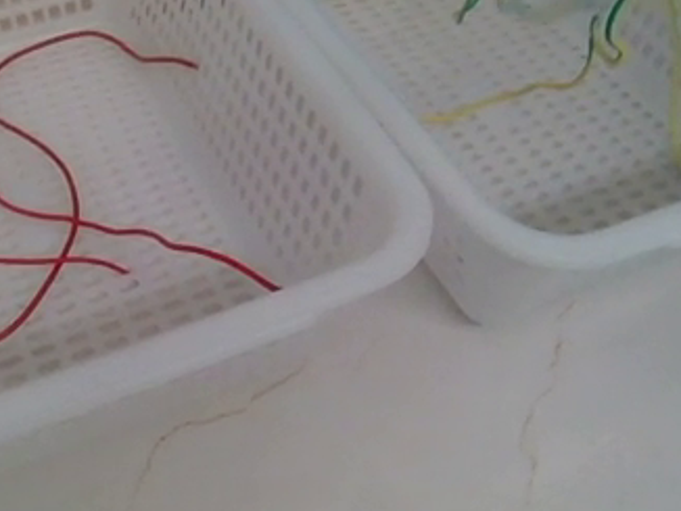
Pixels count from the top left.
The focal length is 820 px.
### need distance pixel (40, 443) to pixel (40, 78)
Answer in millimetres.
~241 millimetres

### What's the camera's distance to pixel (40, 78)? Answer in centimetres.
That's 47.2 centimetres.

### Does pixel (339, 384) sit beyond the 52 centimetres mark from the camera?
No

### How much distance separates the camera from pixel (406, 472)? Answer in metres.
That's 0.348 metres.

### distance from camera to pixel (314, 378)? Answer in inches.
It's 14.6 inches away.

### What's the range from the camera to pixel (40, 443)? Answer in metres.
0.324 metres.

